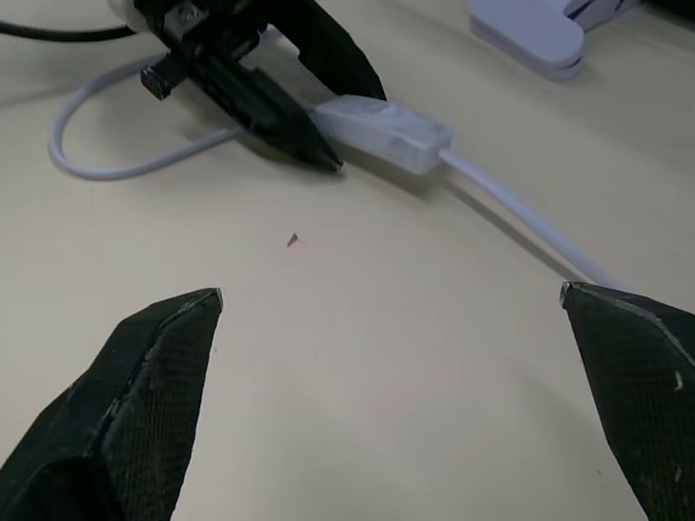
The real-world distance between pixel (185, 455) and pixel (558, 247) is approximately 6.6 inches.
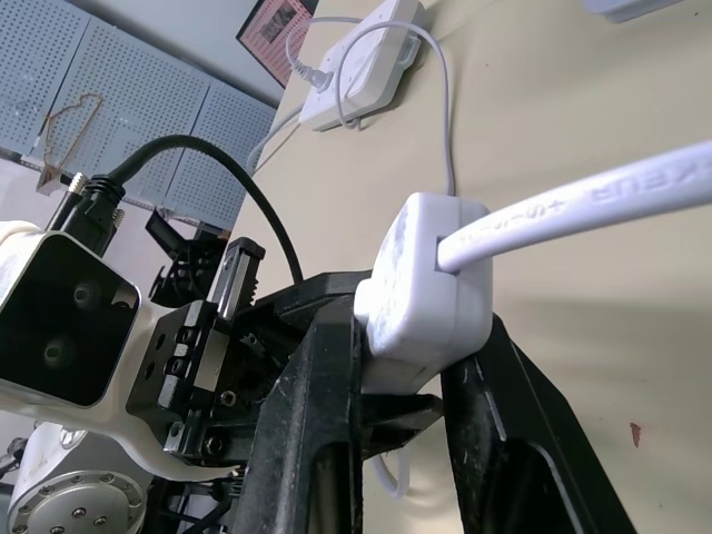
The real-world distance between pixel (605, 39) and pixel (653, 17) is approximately 0.8 inches.
